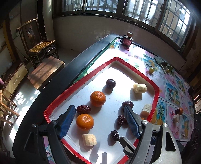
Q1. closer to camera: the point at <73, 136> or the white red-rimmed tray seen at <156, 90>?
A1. point at <73, 136>

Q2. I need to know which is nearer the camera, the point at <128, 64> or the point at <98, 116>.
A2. point at <98, 116>

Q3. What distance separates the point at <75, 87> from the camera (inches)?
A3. 7.2

